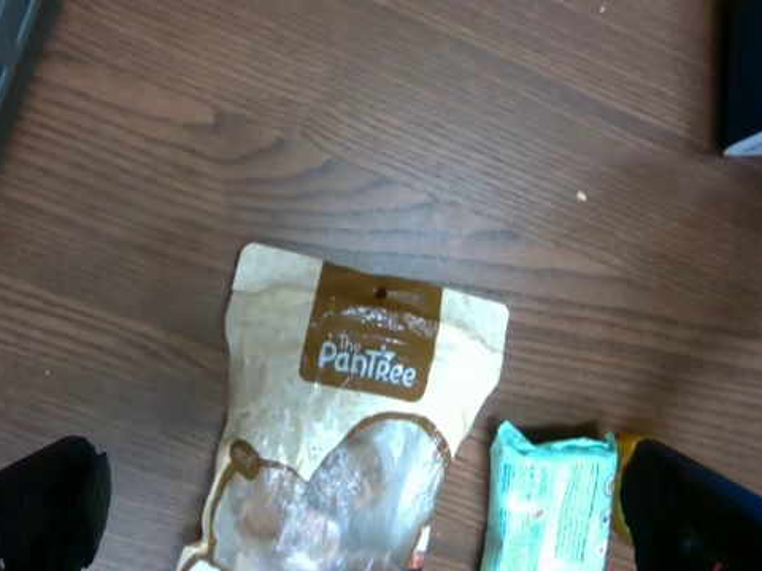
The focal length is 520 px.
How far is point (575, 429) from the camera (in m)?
0.321
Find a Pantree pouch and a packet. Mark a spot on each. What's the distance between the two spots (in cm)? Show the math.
Pantree pouch: pixel (367, 351), depth ≈ 27.0 cm
Packet: pixel (554, 478), depth ≈ 28.9 cm
Difference across the image ≈ 13.0 cm
Depth difference = 28.9 - 27.0 = 1.9 cm
Total distance = √(difference across the image² + depth difference²) = √(13.0² + 1.9²) = 13.1 cm
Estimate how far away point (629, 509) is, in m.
0.092
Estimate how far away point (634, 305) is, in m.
0.320
